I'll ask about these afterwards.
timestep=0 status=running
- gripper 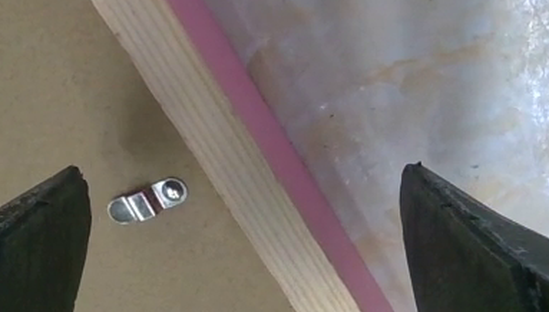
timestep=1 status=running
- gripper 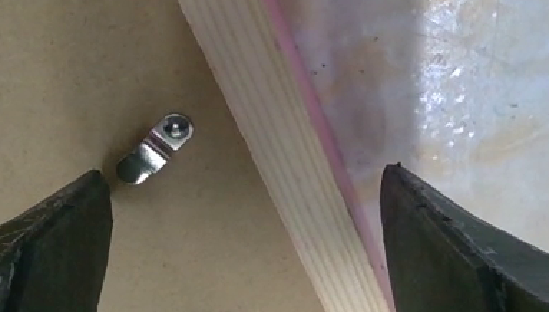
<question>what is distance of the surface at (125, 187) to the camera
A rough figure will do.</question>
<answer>6in</answer>
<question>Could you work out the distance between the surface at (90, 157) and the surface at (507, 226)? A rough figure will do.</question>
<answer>4in</answer>
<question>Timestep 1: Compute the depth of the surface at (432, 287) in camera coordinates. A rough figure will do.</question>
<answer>4in</answer>
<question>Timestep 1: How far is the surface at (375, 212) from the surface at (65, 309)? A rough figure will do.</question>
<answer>3in</answer>
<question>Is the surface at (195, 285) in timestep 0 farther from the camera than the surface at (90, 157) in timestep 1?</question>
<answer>yes</answer>
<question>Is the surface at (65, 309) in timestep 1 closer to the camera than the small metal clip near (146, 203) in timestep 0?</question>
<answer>yes</answer>
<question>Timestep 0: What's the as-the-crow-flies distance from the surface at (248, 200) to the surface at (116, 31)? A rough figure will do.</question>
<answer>2in</answer>
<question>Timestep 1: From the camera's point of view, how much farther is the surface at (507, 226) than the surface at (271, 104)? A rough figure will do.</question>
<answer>1in</answer>
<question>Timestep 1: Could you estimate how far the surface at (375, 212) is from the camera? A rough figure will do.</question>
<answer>7in</answer>
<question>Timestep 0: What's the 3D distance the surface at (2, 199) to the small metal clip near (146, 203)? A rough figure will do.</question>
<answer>2in</answer>
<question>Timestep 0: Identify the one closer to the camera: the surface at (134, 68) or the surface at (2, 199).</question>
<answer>the surface at (134, 68)</answer>
